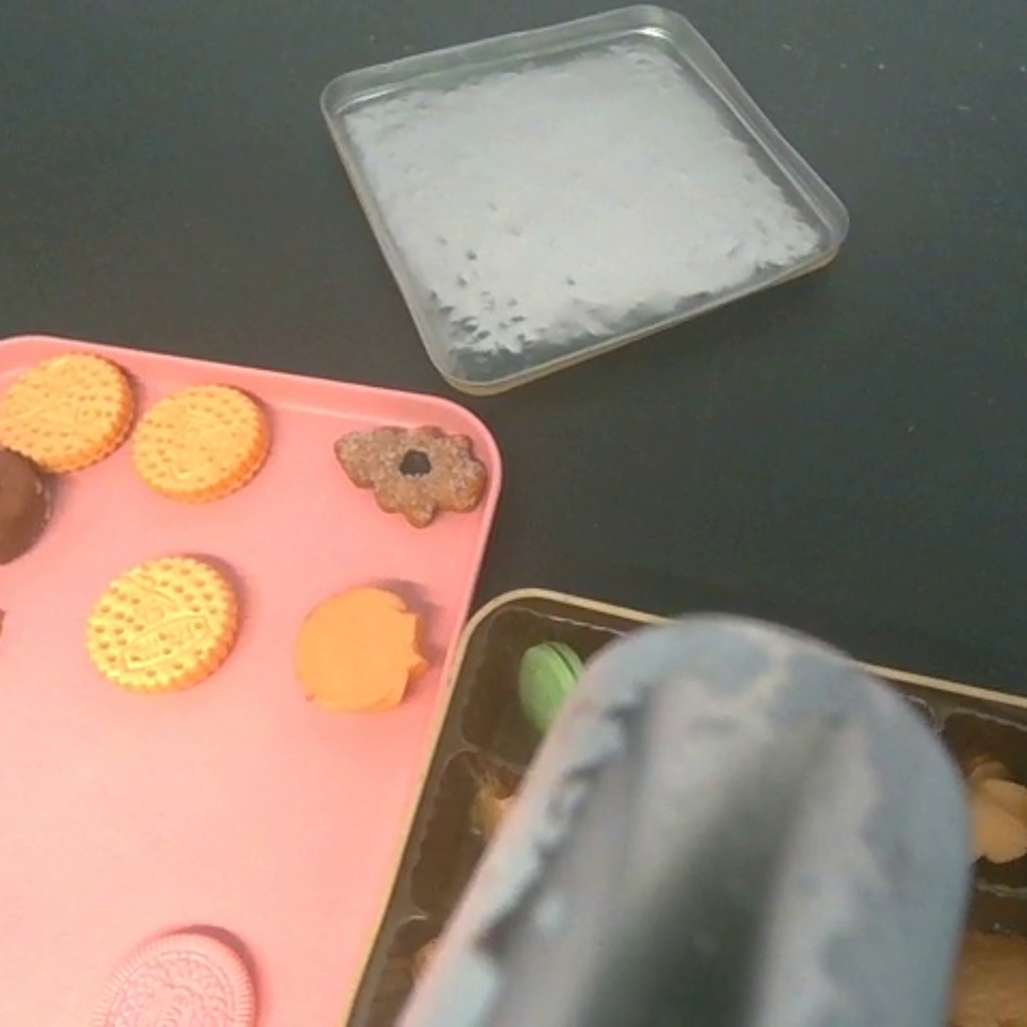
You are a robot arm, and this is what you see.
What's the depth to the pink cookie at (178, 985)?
Approximately 259 mm.
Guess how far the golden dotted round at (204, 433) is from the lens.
337 mm.
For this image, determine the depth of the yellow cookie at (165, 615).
Its depth is about 304 mm.
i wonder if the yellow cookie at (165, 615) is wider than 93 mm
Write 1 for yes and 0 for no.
0
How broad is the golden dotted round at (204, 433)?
49 mm or so.
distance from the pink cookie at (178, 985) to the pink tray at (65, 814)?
66 mm or so.
